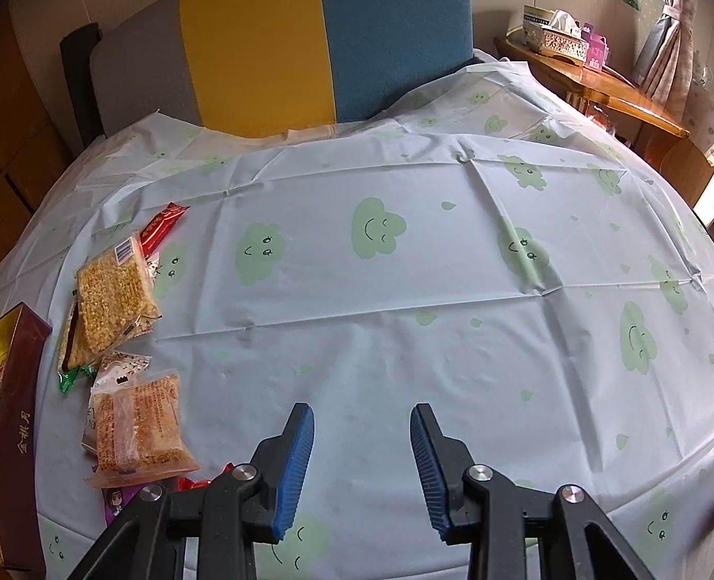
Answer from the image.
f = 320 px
### As seen in the photo, which lies farther from the camera: point (533, 456) or point (320, 340)?
point (320, 340)

### Could you check which is nearer to the camera, point (519, 421) or point (424, 573)?
point (424, 573)

### Depth estimate for point (496, 155), please. Measure in cm. Number only.
31.3

### How far does the camera sit from point (400, 218), in cm? Number only.
26.4

### Report the depth value at point (277, 193). Measure in cm. Number only.
29.6

### What's the distance between point (519, 421) and point (533, 456), in cm? Number only.
2.4

